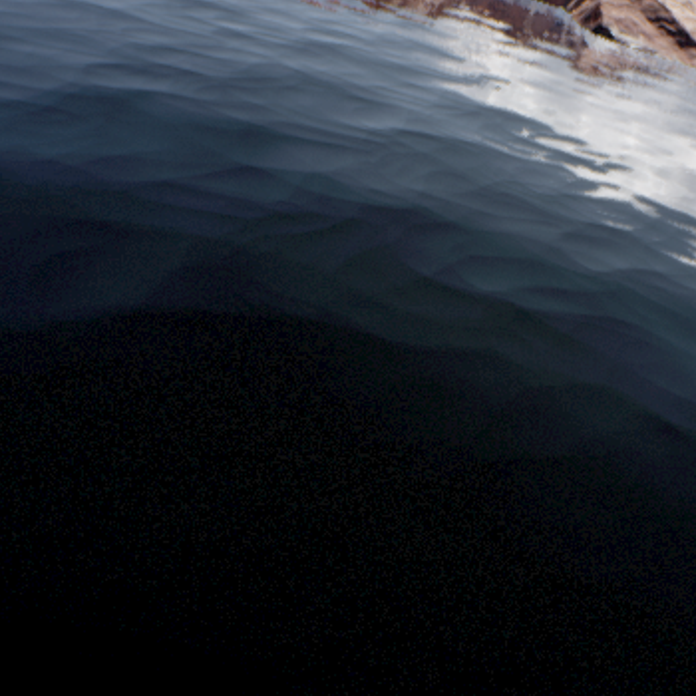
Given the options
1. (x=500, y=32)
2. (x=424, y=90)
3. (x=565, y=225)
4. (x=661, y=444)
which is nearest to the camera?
(x=661, y=444)

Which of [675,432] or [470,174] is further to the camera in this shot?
[470,174]

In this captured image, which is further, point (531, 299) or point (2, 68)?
point (2, 68)

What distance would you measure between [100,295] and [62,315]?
108 cm

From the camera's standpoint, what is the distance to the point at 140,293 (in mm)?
15914

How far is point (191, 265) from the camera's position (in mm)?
17352

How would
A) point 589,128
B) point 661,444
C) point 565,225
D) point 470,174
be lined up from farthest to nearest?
point 589,128 > point 470,174 > point 565,225 > point 661,444

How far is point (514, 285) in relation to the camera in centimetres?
2025

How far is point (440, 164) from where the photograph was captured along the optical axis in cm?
2846

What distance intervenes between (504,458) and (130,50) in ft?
88.4

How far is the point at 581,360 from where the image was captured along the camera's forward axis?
1725cm

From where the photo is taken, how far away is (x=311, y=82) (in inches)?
1350

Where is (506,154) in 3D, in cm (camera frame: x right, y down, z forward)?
(815, -980, 3205)

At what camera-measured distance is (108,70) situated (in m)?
28.4

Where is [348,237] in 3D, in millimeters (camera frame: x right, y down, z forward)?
(175, -3440, 20586)

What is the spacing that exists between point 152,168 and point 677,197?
87.6 ft

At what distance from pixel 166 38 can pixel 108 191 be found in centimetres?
1825

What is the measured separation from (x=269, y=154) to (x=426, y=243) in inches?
293

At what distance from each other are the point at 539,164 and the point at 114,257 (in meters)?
22.8

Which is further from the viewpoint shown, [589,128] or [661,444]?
[589,128]

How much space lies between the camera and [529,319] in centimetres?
1863

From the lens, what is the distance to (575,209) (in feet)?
90.5

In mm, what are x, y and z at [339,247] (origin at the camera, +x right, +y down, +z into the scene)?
(-131, -3018, 19912)
